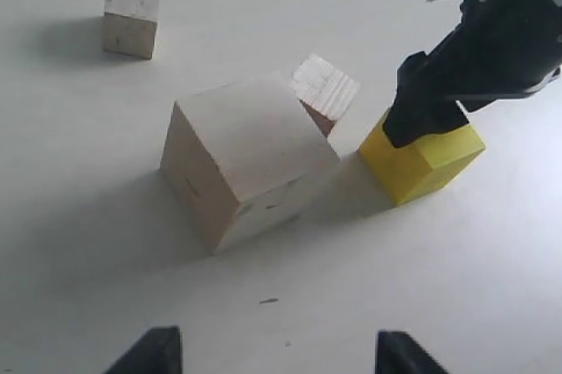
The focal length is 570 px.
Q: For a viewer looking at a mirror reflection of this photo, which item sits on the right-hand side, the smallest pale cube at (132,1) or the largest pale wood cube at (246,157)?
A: the smallest pale cube
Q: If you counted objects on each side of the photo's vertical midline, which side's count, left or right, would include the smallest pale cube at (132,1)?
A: left
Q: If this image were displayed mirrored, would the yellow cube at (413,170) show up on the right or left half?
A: left
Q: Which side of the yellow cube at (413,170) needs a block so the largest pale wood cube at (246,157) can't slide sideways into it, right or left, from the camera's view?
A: left
